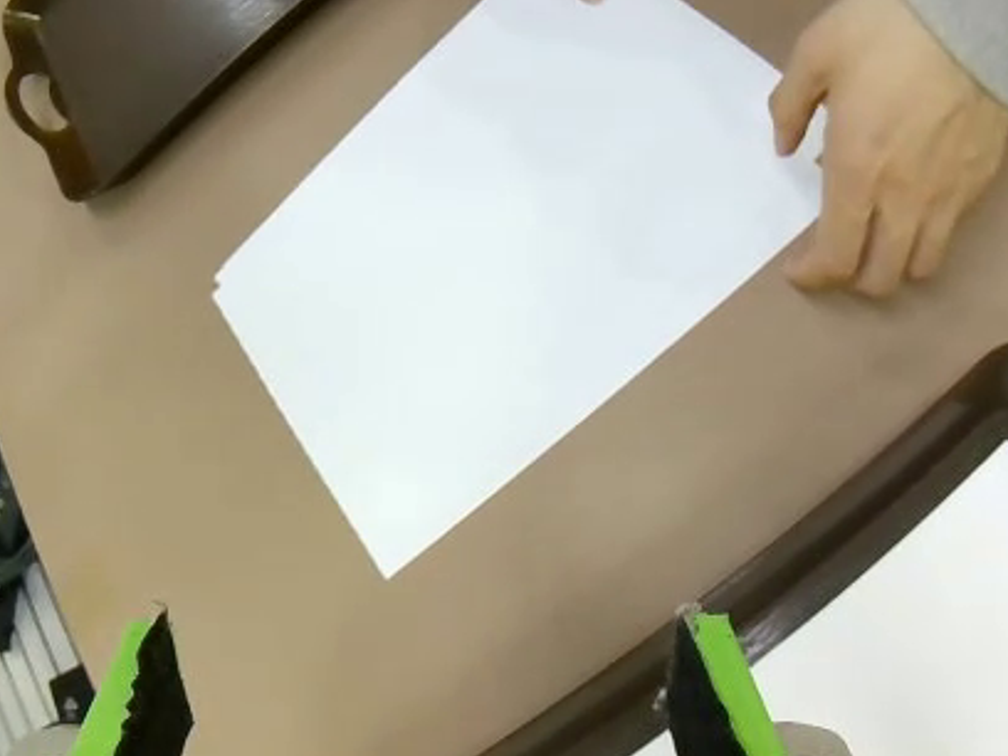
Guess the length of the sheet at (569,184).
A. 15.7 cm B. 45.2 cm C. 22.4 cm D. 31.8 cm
D
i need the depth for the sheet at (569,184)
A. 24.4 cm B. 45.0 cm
B
